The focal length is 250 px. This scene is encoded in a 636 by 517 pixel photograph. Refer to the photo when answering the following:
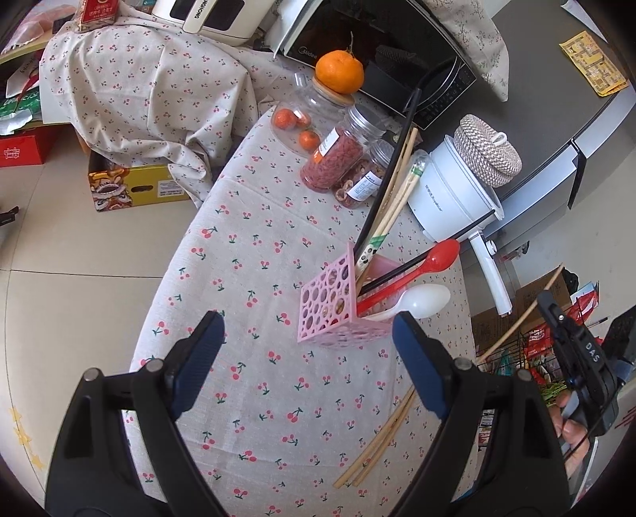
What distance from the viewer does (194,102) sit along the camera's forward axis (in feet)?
1.252

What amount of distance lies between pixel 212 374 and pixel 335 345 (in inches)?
5.35

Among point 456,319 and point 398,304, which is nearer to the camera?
point 398,304

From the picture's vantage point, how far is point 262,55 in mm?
371

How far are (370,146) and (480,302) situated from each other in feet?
4.717

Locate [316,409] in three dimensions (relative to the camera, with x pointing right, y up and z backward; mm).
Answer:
(10, -169, -219)

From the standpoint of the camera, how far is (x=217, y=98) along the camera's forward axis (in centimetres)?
38.9

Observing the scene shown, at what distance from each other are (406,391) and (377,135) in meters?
0.358

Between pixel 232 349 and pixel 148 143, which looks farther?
pixel 148 143

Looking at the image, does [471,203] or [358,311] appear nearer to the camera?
[358,311]

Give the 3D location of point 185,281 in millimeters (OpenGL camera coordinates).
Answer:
(-119, -31, -218)

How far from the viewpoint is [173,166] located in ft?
1.536

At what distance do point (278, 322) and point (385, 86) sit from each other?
533 millimetres

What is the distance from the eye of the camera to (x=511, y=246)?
2.964 ft

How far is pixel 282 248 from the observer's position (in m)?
0.297

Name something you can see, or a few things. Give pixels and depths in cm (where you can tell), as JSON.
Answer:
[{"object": "orange", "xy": [340, 72], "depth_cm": 29.3}, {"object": "pink perforated utensil holder", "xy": [330, 314], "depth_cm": 21.2}, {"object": "chopsticks", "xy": [520, 321]}, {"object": "red spoon", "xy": [433, 259], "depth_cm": 20.9}, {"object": "white spoon", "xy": [421, 300], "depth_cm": 20.4}, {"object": "wire rack", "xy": [549, 358]}]

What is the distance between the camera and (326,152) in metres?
0.328

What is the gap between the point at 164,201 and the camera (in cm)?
54.8
